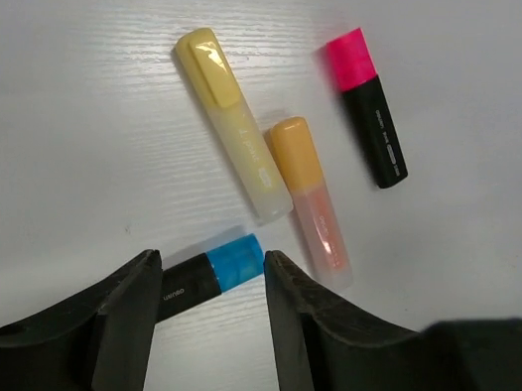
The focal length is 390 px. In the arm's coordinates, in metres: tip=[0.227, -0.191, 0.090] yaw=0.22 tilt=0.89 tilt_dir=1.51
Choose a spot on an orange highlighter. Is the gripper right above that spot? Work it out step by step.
Orange highlighter: at (295, 152)
Spot straight below the gripper: (169, 237)
Gap right in the picture: about 0.073 m
Gap up in the picture: about 0.049 m
Picture right, in the arm's axes = (cos(yaw), sin(yaw)) = (cos(0.22), sin(0.22)) = (0.976, 0.218)
Picture up, in the arm's axes = (-sin(yaw), cos(yaw)) = (-0.218, 0.976)
Move = gap right * picture right + gap up * picture up = 0.073 * (0.976, 0.218) + 0.049 * (-0.218, 0.976) = (0.061, 0.064) m
New position = tip + move = (0.227, -0.191) + (0.061, 0.064) = (0.288, -0.127) m
Length of the move = sqrt(0.061^2 + 0.064^2) = 0.088 m
Lined up (within 0.02 m)? 0.088 >= 0.02, so no
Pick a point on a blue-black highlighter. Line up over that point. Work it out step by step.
Blue-black highlighter: at (201, 278)
Spot straight below the gripper: (169, 237)
Gap right in the picture: about 0.016 m
Gap up in the picture: about -0.023 m
Picture right, in the arm's axes = (cos(yaw), sin(yaw)) = (cos(0.22), sin(0.22)) = (0.976, 0.218)
Picture up, in the arm's axes = (-sin(yaw), cos(yaw)) = (-0.218, 0.976)
Move = gap right * picture right + gap up * picture up = 0.016 * (0.976, 0.218) + (-0.023) * (-0.218, 0.976) = (0.021, -0.019) m
New position = tip + move = (0.227, -0.191) + (0.021, -0.019) = (0.248, -0.210) m
Length of the move = sqrt(0.021^2 + (-0.019)^2) = 0.028 m
Lined up before the move (within 0.02 m)? 0.028 >= 0.02, so no
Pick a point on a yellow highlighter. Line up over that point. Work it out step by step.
Yellow highlighter: at (199, 53)
Spot straight below the gripper: (169, 237)
Gap right in the picture: about 0.014 m
Gap up in the picture: about 0.101 m
Picture right, in the arm's axes = (cos(yaw), sin(yaw)) = (cos(0.22), sin(0.22)) = (0.976, 0.218)
Picture up, in the arm's axes = (-sin(yaw), cos(yaw)) = (-0.218, 0.976)
Move = gap right * picture right + gap up * picture up = 0.014 * (0.976, 0.218) + 0.101 * (-0.218, 0.976) = (-0.008, 0.102) m
New position = tip + move = (0.227, -0.191) + (-0.008, 0.102) = (0.219, -0.089) m
Length of the move = sqrt((-0.008)^2 + 0.102^2) = 0.102 m
Lined up before the move (within 0.02 m)? 0.102 >= 0.02, so no
